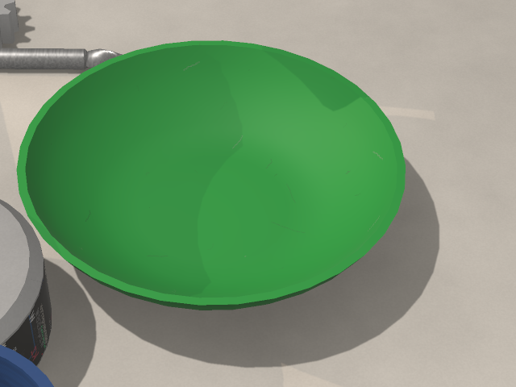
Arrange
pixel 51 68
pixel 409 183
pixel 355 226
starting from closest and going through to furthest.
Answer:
1. pixel 355 226
2. pixel 409 183
3. pixel 51 68

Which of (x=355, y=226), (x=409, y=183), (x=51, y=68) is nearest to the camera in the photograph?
(x=355, y=226)

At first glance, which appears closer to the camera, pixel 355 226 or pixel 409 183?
pixel 355 226

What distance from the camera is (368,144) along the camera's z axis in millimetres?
407

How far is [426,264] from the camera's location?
0.394 m

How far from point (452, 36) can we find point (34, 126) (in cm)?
20.4

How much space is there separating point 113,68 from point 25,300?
123 mm

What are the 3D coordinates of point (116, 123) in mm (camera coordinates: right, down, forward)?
(-56, -27, 424)

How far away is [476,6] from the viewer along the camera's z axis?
51.3cm

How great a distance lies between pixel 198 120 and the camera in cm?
43.5

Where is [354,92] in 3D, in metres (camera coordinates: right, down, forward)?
(0.037, -0.039, 0.416)

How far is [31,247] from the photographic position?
0.347 m

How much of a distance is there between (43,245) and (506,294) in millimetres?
168

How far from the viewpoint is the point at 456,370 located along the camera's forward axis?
360 mm

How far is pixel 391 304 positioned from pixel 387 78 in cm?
12.8

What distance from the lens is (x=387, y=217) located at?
36.8 cm

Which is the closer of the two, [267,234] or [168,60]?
[267,234]

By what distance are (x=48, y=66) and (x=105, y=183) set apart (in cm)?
8.0

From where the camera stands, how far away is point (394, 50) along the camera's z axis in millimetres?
486

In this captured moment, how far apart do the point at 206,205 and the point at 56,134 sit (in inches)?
2.45

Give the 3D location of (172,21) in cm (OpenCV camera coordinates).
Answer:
(-3.9, -7.9, 49.6)

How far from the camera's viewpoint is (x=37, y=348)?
34.6 centimetres

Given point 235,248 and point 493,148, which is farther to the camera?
point 493,148
